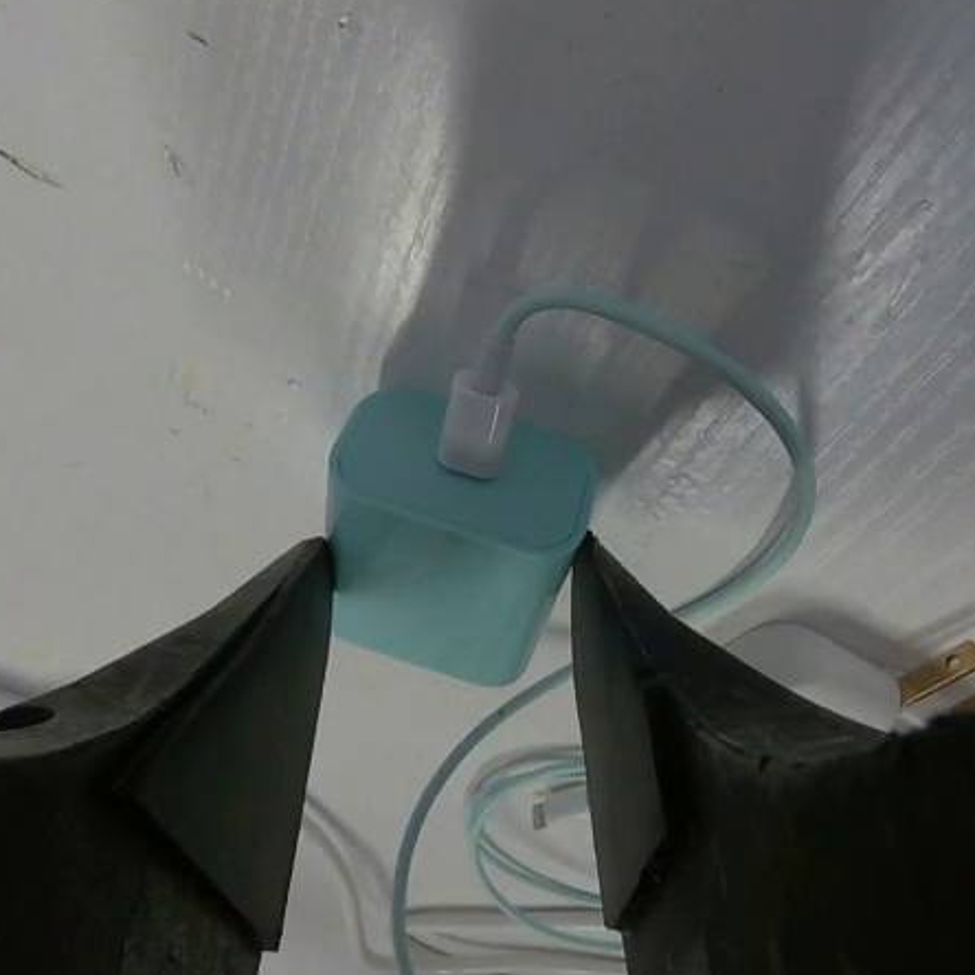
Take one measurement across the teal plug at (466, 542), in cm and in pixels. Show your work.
Actual size ~ 3.8 cm
Endpoints: (331, 498), (565, 574)
Apparent size = sqrt((565 - 331)**2 + (574 - 498)**2) = 246 px
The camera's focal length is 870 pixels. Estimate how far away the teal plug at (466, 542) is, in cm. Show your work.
Depth = focal length * actual size / apparent size = 870 * 3.8 / 246 = 13.4 cm
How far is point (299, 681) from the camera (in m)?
0.122
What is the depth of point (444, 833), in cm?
27.3
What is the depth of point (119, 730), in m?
0.071
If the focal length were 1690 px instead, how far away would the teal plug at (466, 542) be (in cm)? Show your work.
Depth = focal length * actual size / apparent size = 1690 * 3.8 / 246 = 26.1 cm
